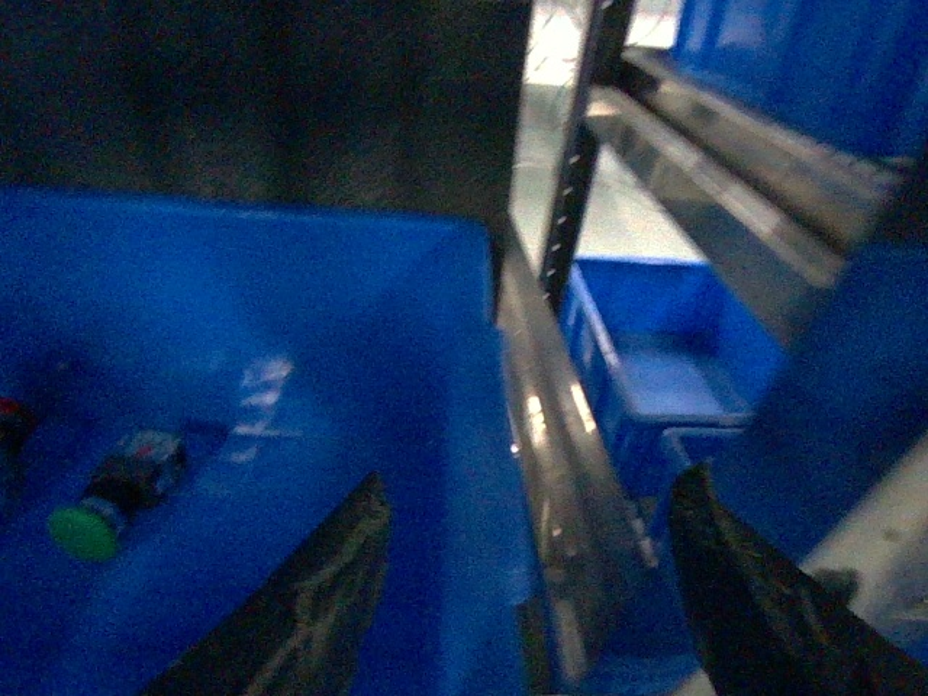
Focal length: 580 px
(1) Move the jaws to point at the green button: how far each way? No need to be exact. Reply in plain English.
Solution: You'd go 22 cm to the left and 16 cm down.
(2) What's the approach distance from the fingertips to the green button? No need to be exact. Reply in plain English.
Solution: Looks like 14 cm.
